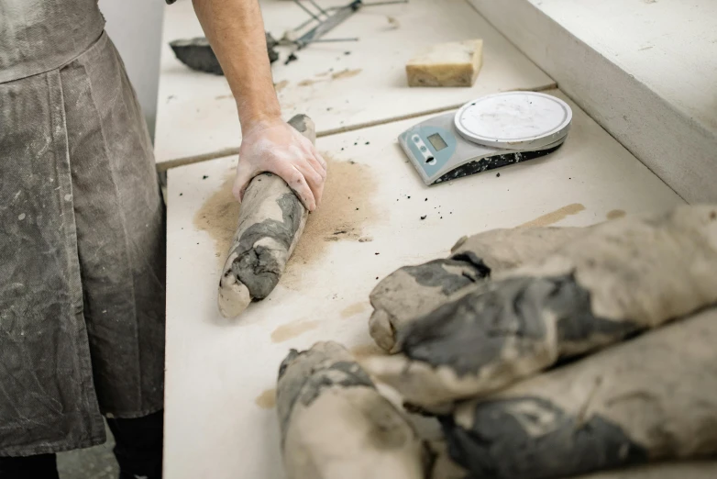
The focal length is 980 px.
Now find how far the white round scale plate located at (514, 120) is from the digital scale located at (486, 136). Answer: 5.0 centimetres
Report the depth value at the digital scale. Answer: 118.7 centimetres
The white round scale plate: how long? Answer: 14.4 centimetres
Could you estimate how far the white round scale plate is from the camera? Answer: 121.1 centimetres
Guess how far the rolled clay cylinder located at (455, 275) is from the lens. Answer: 97.6 centimetres
